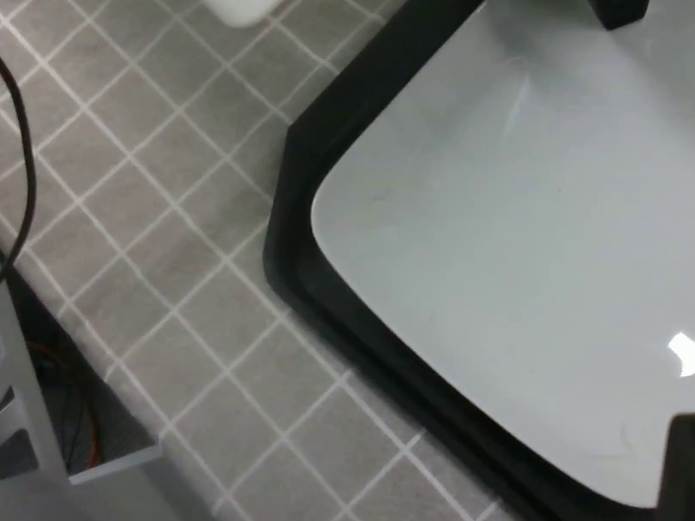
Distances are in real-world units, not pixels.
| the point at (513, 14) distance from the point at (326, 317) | 198 mm. |
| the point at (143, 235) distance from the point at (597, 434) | 268 mm. |
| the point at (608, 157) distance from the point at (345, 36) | 170 mm. |
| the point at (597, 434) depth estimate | 348 mm. |
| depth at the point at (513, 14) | 427 mm. |
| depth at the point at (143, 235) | 452 mm. |
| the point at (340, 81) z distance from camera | 423 mm. |
